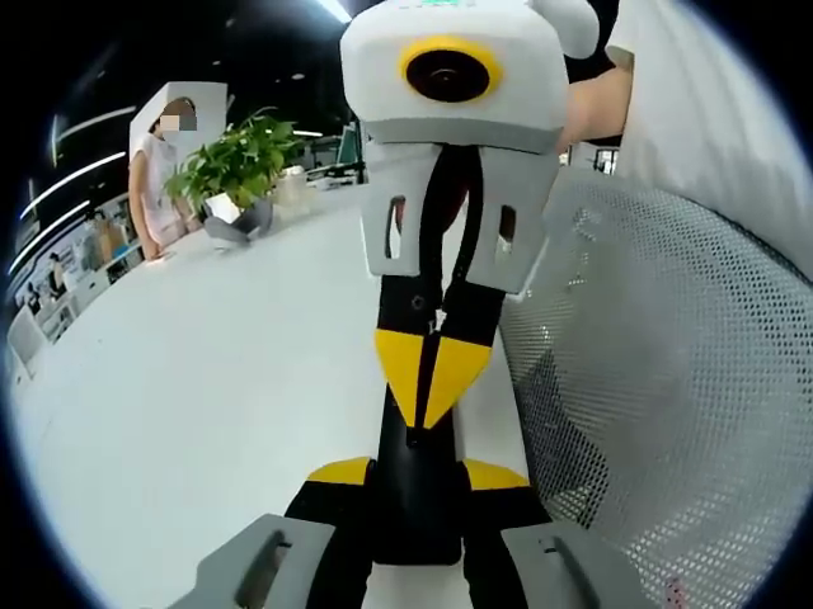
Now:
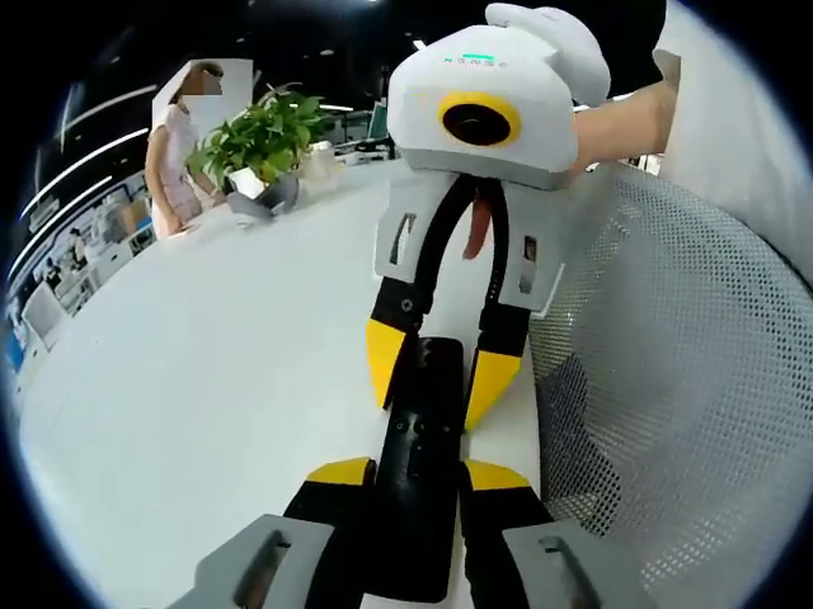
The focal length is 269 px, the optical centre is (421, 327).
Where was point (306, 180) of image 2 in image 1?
[280, 206]
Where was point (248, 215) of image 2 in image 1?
[225, 239]
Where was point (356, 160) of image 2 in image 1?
[326, 185]
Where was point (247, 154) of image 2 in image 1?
[223, 179]
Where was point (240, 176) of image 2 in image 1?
[217, 202]
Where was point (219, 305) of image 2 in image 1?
[201, 324]
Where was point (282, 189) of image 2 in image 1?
[257, 215]
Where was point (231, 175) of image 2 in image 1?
[208, 201]
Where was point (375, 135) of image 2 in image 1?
[344, 159]
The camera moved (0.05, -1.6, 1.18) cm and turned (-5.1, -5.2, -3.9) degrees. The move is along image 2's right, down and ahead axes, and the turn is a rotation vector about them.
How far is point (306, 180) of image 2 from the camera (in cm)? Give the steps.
Same point in image 1: (280, 206)
Lens distortion: too large to triangulate
Depth ≈ 53.5 cm
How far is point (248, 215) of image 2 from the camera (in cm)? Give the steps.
Same point in image 1: (225, 239)
Lens distortion: too large to triangulate
Depth ≈ 41.4 cm
